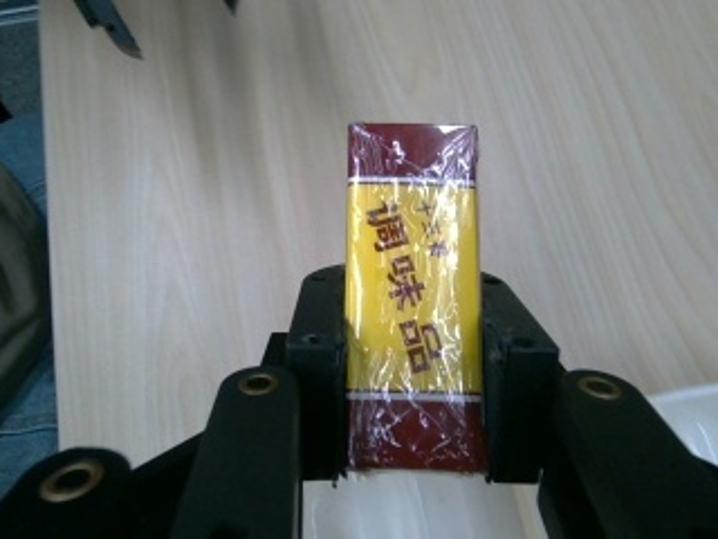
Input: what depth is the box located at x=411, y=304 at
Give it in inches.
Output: 3.4
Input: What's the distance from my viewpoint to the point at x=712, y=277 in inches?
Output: 11.0
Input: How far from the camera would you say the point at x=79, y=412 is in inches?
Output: 10.3
